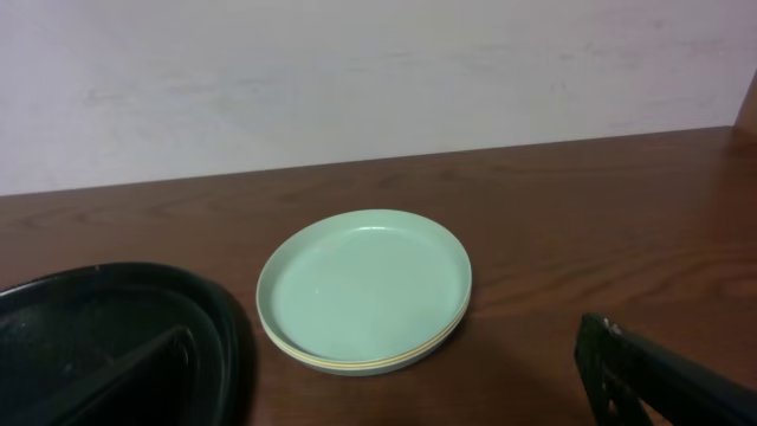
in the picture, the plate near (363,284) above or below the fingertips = above
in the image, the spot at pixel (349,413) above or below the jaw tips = below
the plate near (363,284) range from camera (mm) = 345
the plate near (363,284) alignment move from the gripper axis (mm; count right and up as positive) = [-12, -132]
